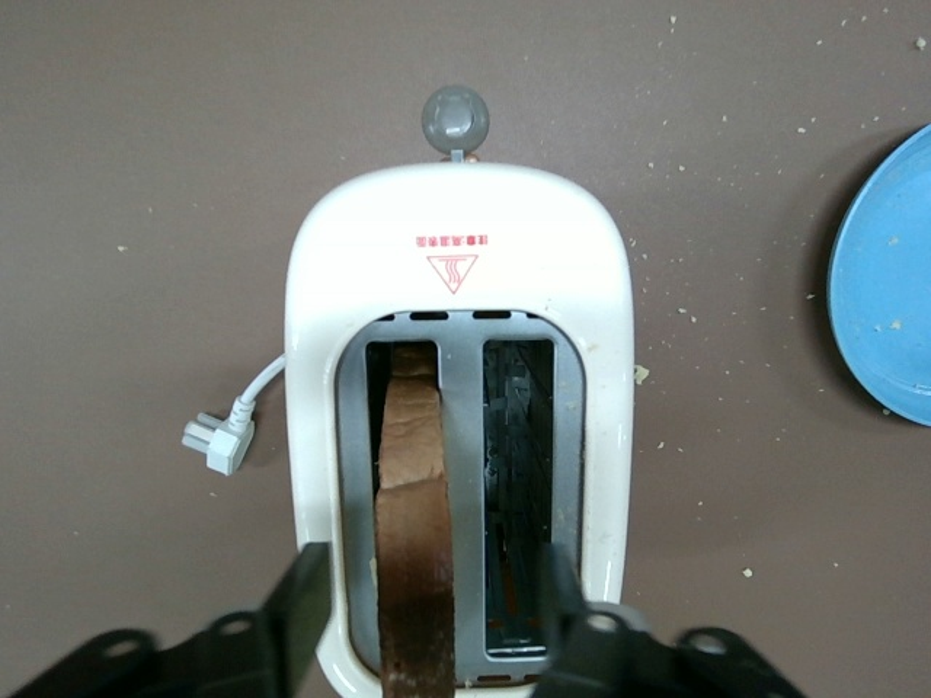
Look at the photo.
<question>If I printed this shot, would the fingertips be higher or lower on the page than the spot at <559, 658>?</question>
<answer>higher</answer>
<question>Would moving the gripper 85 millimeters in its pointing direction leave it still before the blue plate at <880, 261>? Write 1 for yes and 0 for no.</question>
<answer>1</answer>
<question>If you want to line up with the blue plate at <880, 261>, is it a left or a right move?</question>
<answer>right</answer>
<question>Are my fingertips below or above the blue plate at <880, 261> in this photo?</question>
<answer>below</answer>
